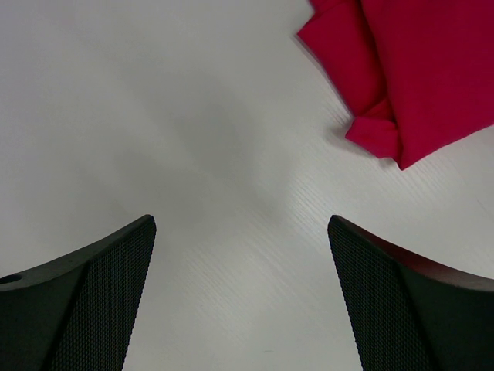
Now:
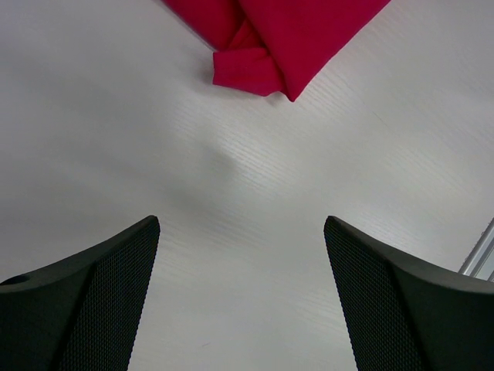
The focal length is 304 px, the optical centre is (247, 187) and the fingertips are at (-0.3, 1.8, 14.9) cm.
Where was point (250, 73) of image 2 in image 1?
[376, 138]
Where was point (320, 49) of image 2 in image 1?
[440, 135]
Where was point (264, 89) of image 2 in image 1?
[382, 152]
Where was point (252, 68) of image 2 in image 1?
[379, 135]
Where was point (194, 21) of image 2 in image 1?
[344, 92]
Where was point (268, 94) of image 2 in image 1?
[383, 157]
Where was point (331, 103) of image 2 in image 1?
[436, 178]
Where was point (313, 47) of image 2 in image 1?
[434, 132]
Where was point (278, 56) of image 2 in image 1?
[404, 131]
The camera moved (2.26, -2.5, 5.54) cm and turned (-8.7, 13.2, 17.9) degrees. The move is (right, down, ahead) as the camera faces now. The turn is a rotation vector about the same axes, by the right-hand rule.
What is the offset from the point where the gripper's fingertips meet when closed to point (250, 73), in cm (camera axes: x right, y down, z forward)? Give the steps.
Same point in image 1: (376, 138)
Lens distortion: small
Corrected for the turn = (376, 138) rotated by (8.7, -13.2, -17.9) degrees = (277, 68)
Parallax in x = 277 - 250 = 27 px
Pixels from centre = 277 - 247 = 30 px
Depth = (focal length * move right - pixels from centre * move ahead) / parallax = (304 * 2.26 - 30 * 5.54) / 27 = (687.04 - 166.2) / 27 = 520.84 / 27 = 19.3 cm
Right of the camera = (x - centre x) * depth / focal length = (250 - 247) * 19.3 / 304 = 0.2 cm
Down from the camera = (y - centre y) * depth / focal length = (73 - 187) * 19.3 / 304 = -7.2 cm
Offset = (right, down, depth) - fingertips = (0.2, -7.2, 19.3) - (-0.3, 1.8, 14.9) = (0.5, -9.0, 4.4) cm
Between the fingers? no
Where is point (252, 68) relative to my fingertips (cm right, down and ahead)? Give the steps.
Same point in image 1: (379, 135)
Lens distortion: small
Corrected for the turn = (379, 135) rotated by (8.7, -13.2, -17.9) degrees = (279, 64)
Parallax in x = 279 - 252 = 27 px
Pixels from centre = 279 - 247 = 32 px
Depth = (focal length * move right - pixels from centre * move ahead) / parallax = (304 * 2.26 - 32 * 5.54) / 27 = (687.04 - 177.28) / 27 = 509.76 / 27 = 18.9 cm
Right of the camera = (x - centre x) * depth / focal length = (252 - 247) * 18.9 / 304 = 0.3 cm
Down from the camera = (y - centre y) * depth / focal length = (68 - 187) * 18.9 / 304 = -7.4 cm
Offset = (right, down, depth) - fingertips = (0.3, -7.4, 18.9) - (-0.3, 1.8, 14.9) = (0.6, -9.2, 4.0) cm
Between the fingers? no
